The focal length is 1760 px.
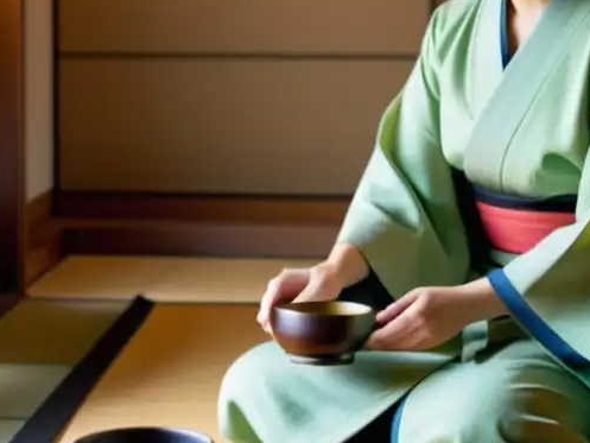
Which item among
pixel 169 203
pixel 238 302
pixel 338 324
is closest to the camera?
pixel 338 324

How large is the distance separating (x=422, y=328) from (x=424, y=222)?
16.0 inches

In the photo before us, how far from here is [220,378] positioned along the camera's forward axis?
369 centimetres

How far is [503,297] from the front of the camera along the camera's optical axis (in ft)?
9.34

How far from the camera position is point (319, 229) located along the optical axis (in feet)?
16.9

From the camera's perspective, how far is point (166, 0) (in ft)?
18.1

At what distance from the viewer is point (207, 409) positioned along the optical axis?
3448mm

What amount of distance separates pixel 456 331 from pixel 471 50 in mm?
587

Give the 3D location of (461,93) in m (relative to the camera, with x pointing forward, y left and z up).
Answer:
(3.15, -0.30, 0.23)

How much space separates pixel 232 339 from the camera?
407 centimetres

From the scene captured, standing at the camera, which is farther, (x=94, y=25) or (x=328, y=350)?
(x=94, y=25)

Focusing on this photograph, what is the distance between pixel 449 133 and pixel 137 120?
8.30 ft

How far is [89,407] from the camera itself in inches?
136

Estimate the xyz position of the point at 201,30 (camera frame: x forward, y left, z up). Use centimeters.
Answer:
(550, 29, 60)

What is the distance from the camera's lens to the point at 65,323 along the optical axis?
4275 millimetres

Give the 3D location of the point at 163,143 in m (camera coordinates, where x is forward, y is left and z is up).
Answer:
(5.57, 0.42, 0.25)

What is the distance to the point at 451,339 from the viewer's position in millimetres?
3087

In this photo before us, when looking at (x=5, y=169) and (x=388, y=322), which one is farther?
(x=5, y=169)

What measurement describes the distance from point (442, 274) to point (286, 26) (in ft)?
7.93

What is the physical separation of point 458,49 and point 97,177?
2.59m

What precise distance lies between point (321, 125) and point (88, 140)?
29.4 inches

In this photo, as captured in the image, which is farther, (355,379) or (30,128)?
(30,128)

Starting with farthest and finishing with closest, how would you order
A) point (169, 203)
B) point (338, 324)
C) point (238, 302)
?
point (169, 203) > point (238, 302) > point (338, 324)
